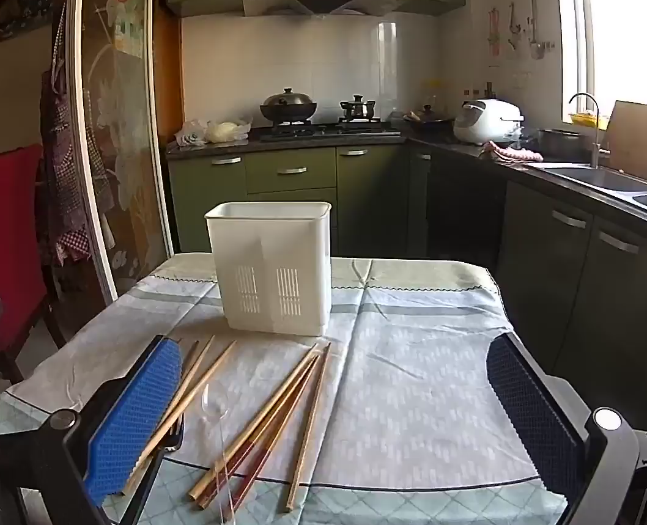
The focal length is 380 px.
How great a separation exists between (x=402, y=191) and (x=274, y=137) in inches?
29.52

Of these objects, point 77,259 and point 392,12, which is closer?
point 77,259

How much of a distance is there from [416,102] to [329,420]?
2433mm

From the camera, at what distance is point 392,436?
317mm

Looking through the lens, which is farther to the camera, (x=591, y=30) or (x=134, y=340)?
(x=591, y=30)

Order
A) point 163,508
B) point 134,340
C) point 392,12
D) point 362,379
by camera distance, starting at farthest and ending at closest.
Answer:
point 392,12
point 134,340
point 362,379
point 163,508

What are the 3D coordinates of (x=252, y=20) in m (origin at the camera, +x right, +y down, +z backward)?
(-0.452, -1.509, -1.985)

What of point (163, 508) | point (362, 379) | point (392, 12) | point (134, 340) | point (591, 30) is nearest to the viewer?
point (163, 508)

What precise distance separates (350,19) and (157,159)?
1511 mm

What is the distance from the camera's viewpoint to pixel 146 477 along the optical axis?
0.27 m

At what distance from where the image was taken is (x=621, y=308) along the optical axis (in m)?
0.68

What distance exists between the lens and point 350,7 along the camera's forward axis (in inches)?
74.56

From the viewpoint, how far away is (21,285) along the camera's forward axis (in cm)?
97.9

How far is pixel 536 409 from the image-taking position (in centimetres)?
7.8

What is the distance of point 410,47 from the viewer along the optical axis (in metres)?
2.19

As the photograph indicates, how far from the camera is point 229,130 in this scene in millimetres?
1959

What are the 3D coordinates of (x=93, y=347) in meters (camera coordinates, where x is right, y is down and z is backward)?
(-0.316, 0.122, -0.441)

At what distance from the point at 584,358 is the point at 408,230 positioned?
1.37 meters

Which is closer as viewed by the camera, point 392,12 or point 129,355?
point 129,355

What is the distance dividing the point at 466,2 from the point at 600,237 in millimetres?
1839

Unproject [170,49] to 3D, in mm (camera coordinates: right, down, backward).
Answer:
(-898, -1216, -1802)

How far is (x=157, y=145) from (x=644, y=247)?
6.254 ft

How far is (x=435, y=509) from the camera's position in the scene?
24.0 cm
